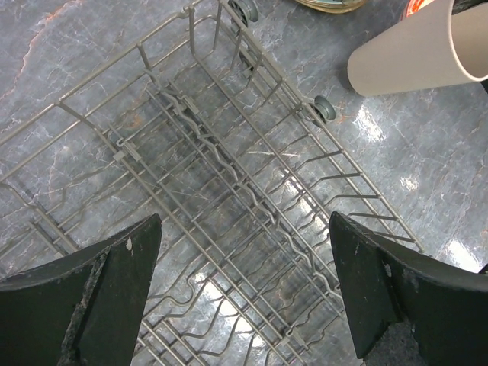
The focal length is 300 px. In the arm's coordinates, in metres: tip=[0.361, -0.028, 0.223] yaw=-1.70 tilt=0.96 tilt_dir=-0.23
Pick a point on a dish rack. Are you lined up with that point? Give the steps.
Dish rack: pixel (191, 130)
Going straight down, the gripper lands at: (222, 213)
Offset right in the image ≈ -0.037 m
Offset up in the image ≈ 0.100 m
Image right, in the arm's axes = (cos(yaw), sin(yaw)) = (cos(-1.70), sin(-1.70)) = (-0.129, -0.992)
Image up, in the arm's axes = (-sin(yaw), cos(yaw)) = (0.992, -0.129)
Move = offset right * image right + offset up * image up = -0.037 * (-0.129, -0.992) + 0.100 * (0.992, -0.129) = (0.104, 0.024) m
Goal = tip + move = (0.361, -0.028) + (0.104, 0.024) = (0.465, -0.004) m
Distance to move = sqrt(0.104^2 + 0.024^2) = 0.107 m
Lined up (within 0.02 m)? 0.107 >= 0.02, so no
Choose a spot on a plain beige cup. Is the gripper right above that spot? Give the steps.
Plain beige cup: pixel (436, 49)
Going straight down, the gripper lands at: (222, 213)
Offset right in the image ≈ 0.181 m
Offset up in the image ≈ 0.145 m
Image right, in the arm's axes = (cos(yaw), sin(yaw)) = (cos(-1.70), sin(-1.70)) = (-0.129, -0.992)
Image up, in the arm's axes = (-sin(yaw), cos(yaw)) = (0.992, -0.129)
Move = offset right * image right + offset up * image up = 0.181 * (-0.129, -0.992) + 0.145 * (0.992, -0.129) = (0.120, -0.198) m
Goal = tip + move = (0.361, -0.028) + (0.120, -0.198) = (0.481, -0.226) m
Distance to move = sqrt(0.120^2 + (-0.198)^2) = 0.232 m
Lined up (within 0.02 m)? 0.232 >= 0.02, so no
